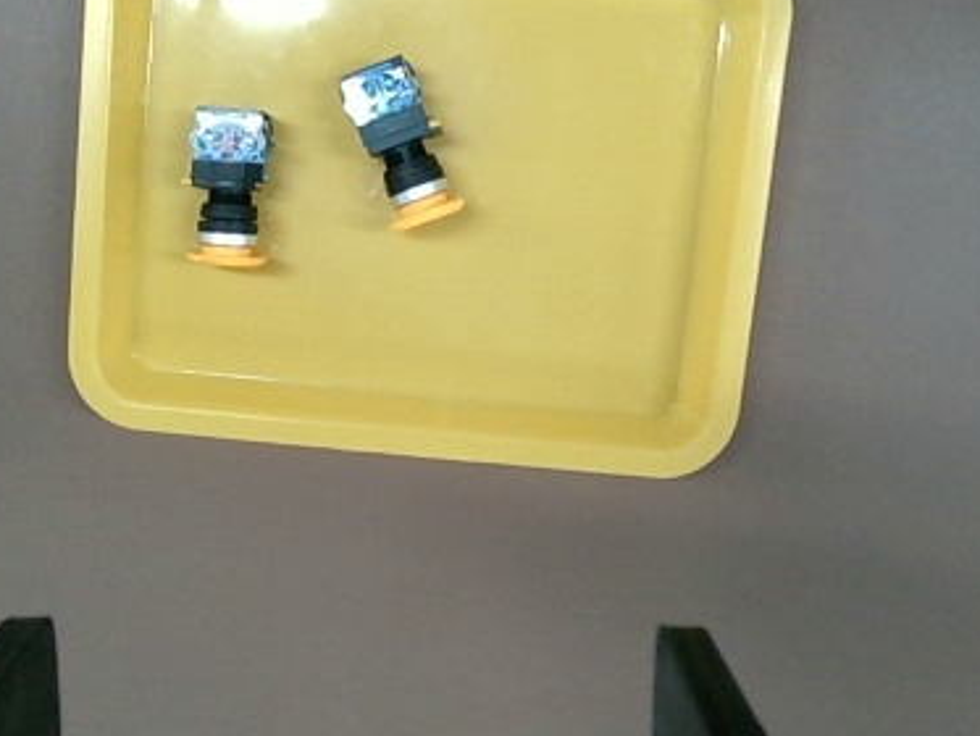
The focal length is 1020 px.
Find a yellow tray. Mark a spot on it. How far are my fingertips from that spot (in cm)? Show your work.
Where the fingertips would meet: pixel (365, 647), depth: about 16.4 cm
Yellow tray: pixel (563, 324), depth: about 53.0 cm
Ahead = object depth - fingertip depth = 53.0 - 16.4 = 36.6 cm
Right of the fingertips: about 7.9 cm
Down from the fingertips: about -3.5 cm
Total distance = sqrt(ahead^2 + right^2 + down^2) = sqrt(36.6^2 + 7.9^2 + (-3.5)^2) = 37.6 cm
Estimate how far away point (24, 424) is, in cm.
53.6
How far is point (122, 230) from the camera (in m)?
0.513
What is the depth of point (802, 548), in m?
0.543
